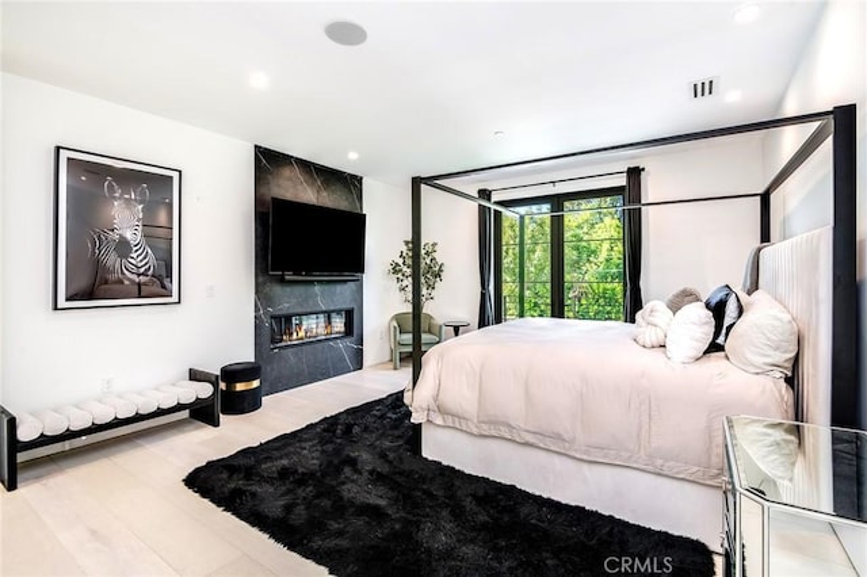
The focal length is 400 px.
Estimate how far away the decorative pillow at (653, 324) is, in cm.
237.5
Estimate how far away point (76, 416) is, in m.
2.633
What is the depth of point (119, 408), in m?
2.838
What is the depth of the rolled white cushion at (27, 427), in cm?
242.8
